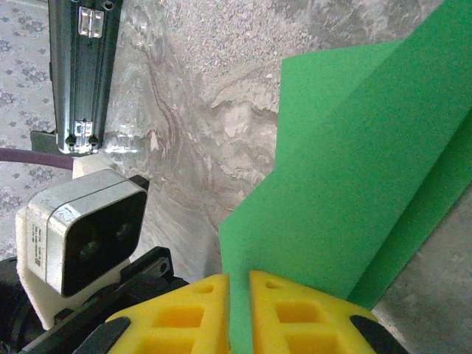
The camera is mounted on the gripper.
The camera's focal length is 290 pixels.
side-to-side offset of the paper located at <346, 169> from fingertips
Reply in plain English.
The lateral shift required before the jaws line up with the paper located at <346, 169> is 0.026 meters right.
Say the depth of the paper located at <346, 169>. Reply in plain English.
The z-distance from the camera to the paper located at <346, 169> is 0.071 meters.
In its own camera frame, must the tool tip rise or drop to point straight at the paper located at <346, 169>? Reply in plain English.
To be aimed dead at the paper located at <346, 169>, I should move in my camera view up.
